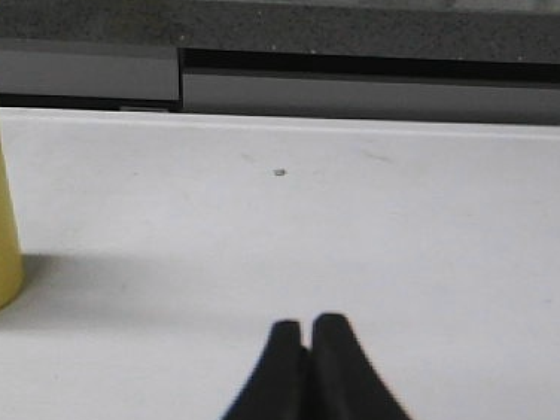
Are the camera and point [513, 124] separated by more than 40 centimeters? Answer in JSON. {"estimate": true}
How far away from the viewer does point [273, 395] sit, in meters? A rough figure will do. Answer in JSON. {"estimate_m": 0.09}
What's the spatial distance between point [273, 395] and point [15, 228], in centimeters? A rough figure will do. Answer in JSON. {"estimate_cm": 32}
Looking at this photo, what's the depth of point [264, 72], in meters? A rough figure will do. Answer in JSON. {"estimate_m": 0.58}
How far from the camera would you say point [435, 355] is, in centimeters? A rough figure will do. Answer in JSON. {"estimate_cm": 36}
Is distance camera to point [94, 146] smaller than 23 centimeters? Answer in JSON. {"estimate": false}
